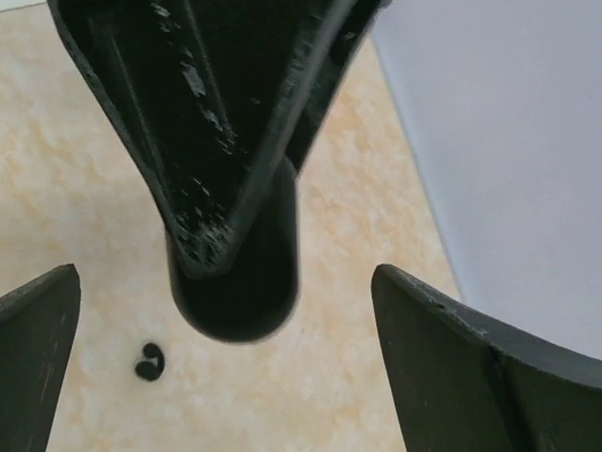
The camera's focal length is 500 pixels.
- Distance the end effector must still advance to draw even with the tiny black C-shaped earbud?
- 6.2 cm
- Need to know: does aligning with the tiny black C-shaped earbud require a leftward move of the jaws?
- Yes
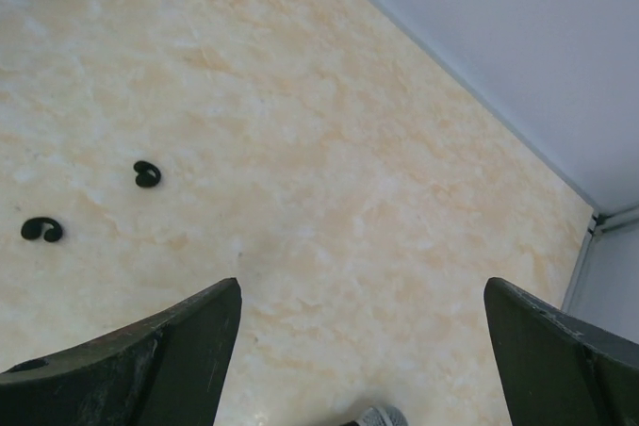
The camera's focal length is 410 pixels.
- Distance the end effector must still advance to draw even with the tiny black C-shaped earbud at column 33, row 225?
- 13.7 cm
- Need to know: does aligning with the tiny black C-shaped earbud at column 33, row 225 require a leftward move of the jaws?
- Yes
